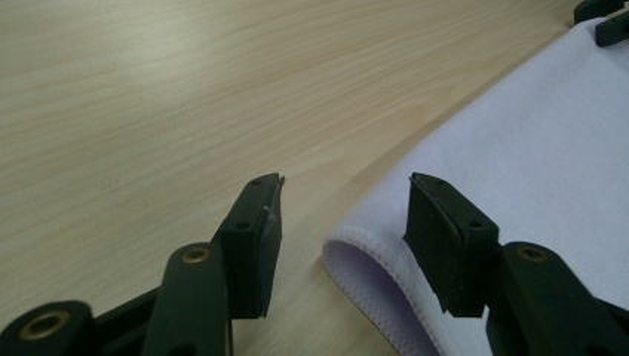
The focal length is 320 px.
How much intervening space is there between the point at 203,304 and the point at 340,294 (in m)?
0.081

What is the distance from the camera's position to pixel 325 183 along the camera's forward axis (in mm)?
159

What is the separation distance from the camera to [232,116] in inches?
6.58

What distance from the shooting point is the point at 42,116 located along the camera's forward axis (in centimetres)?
14.3

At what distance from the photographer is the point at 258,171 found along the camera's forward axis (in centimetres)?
15.4

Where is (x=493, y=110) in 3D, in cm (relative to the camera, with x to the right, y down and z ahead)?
(10.9, -4.0, 19.3)

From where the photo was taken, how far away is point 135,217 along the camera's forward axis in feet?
0.423

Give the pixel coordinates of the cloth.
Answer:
(518,171)

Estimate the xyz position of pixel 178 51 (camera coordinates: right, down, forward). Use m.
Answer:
(-0.077, -0.073, 0.183)

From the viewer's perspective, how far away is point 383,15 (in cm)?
25.6

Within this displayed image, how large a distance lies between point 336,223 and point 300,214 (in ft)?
0.056

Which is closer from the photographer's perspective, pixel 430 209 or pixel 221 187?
pixel 430 209

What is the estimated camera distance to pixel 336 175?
163 millimetres

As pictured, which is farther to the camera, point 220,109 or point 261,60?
point 261,60

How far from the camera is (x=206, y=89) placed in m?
0.173

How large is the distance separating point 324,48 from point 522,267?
0.189m

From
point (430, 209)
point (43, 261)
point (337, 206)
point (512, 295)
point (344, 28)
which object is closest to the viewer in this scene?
point (512, 295)

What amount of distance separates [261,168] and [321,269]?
5.5 cm
